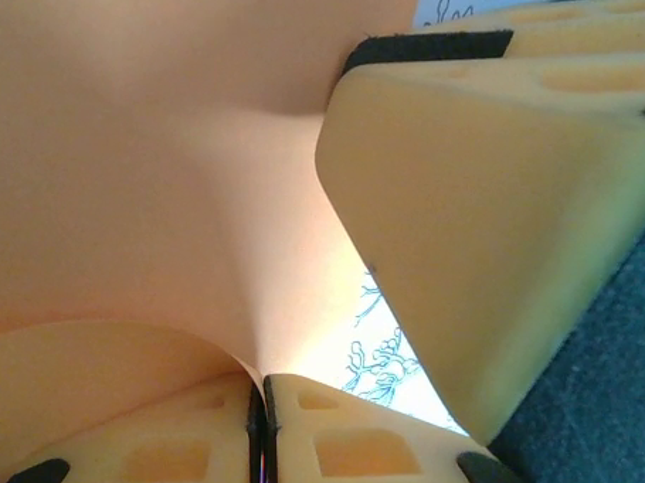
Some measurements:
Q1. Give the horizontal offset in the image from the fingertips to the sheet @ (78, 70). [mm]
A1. Estimate: 20 millimeters left.

